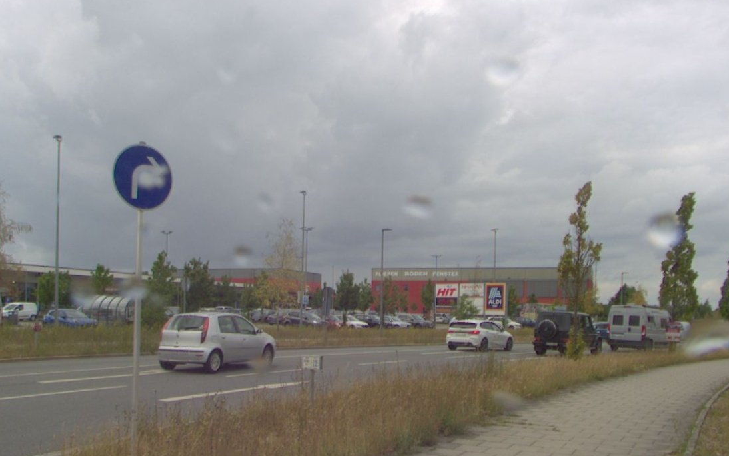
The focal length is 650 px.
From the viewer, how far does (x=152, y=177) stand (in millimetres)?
6116

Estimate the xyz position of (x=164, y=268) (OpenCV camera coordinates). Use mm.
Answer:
(-17923, 3409, 57248)

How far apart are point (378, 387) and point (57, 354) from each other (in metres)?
12.3

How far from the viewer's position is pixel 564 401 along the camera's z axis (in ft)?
40.4

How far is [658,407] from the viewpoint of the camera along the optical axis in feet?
38.4

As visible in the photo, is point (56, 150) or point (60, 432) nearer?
point (56, 150)

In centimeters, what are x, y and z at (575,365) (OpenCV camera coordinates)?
(578, 367, 1830)

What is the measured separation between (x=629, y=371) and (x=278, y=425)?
1444 cm

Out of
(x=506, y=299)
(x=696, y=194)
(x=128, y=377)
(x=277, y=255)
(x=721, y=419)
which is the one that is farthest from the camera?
(x=506, y=299)

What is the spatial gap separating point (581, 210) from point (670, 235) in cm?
1226

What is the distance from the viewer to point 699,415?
10.5 m

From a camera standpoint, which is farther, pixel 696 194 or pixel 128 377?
pixel 696 194

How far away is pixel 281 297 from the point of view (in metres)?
39.7

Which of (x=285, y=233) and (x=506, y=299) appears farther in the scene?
(x=506, y=299)

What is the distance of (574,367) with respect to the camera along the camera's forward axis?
17.5 metres

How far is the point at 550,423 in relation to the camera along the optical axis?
31.1ft

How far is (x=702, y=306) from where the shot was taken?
100 feet

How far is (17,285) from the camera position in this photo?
25573 mm

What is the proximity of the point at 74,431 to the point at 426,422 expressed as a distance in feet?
14.8

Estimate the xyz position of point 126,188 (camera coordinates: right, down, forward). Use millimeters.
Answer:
(-2184, -350, 5916)

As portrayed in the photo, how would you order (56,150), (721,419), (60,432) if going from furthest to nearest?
(721,419) → (60,432) → (56,150)

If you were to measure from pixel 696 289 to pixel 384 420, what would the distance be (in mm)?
27037

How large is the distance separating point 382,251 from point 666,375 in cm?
2636
